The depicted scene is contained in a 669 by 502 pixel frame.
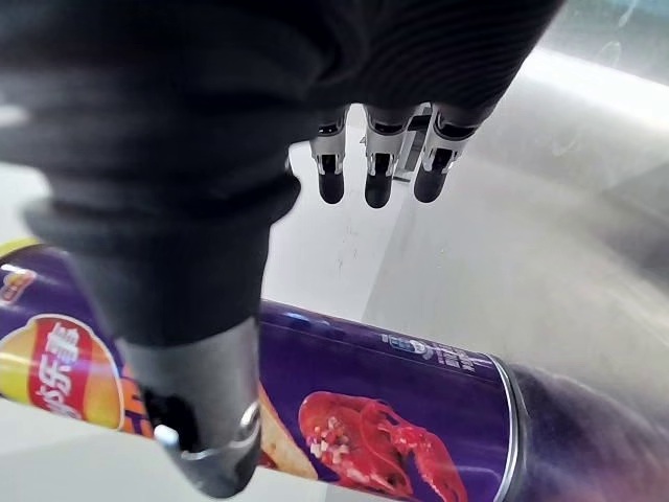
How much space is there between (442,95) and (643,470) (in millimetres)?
152

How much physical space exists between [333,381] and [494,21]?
108 mm

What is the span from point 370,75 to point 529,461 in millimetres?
134

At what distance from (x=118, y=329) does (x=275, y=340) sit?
0.204 ft

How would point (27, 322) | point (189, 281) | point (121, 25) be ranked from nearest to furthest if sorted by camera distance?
point (121, 25), point (189, 281), point (27, 322)

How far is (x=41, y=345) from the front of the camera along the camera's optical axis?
10.6 cm

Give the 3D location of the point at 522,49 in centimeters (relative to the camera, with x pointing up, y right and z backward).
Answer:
(4.5, 4.1, -6.7)

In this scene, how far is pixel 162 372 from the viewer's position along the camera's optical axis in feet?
0.222

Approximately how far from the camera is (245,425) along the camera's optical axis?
83 mm

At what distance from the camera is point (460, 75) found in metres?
0.071

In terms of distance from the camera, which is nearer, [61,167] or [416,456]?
[61,167]

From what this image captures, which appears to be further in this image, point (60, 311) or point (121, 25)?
point (60, 311)

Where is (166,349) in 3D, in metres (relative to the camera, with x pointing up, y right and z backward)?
(-0.018, -0.033, -0.065)

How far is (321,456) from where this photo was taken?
111 millimetres

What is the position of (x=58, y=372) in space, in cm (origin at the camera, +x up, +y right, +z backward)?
(-3.7, -9.1, -10.6)

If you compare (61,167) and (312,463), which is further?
(312,463)

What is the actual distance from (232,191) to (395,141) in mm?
120

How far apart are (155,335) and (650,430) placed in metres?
0.188

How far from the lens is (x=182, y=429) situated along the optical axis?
75 mm

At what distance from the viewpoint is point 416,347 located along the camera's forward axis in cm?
13.1

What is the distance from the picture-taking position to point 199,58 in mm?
41

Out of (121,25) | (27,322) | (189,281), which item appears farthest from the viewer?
(27,322)

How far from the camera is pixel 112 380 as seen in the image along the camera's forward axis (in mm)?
106
